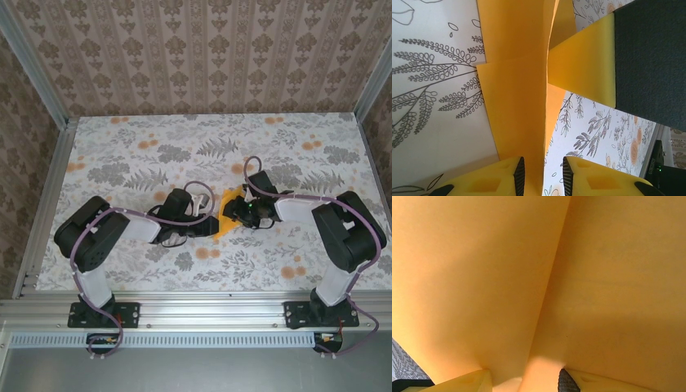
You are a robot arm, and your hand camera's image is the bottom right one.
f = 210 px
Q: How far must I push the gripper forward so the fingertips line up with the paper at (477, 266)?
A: ~0.009 meters
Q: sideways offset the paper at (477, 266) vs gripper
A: Left by 0.020 meters
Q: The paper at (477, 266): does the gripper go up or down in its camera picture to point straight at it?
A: Up
